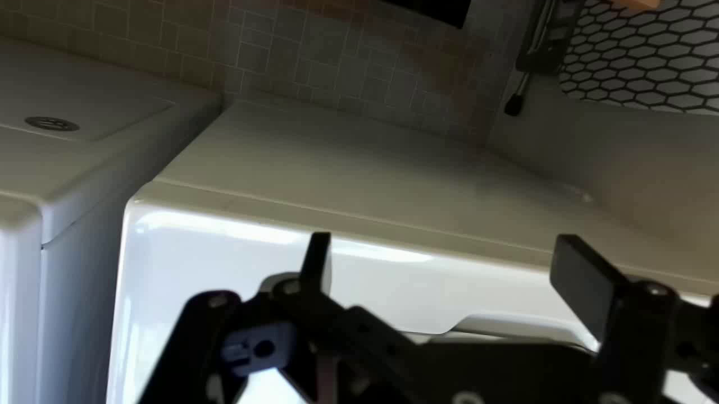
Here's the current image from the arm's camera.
[request] Please compare the point at <356, 144> and the point at <140, 150> and say which is nearer to the camera.
[reply] point at <140, 150>
[request] What's the camera's distance to the point at <1, 196>? Measure in mm. Number only.
[reply] 296
[request] how far is it the point at <28, 115> to the point at <356, 144>
Measure in mm. Number only.
[reply] 414
[request] does the camera sit more than 1000 mm from the point at <599, 124>
[reply] No.
[request] How far does the camera sit from the point at <41, 119>? Measure in mm. Number only.
[reply] 454
[request] Quick one: depth of the point at <489, 125>? Measure in mm. Number only.
[reply] 1047
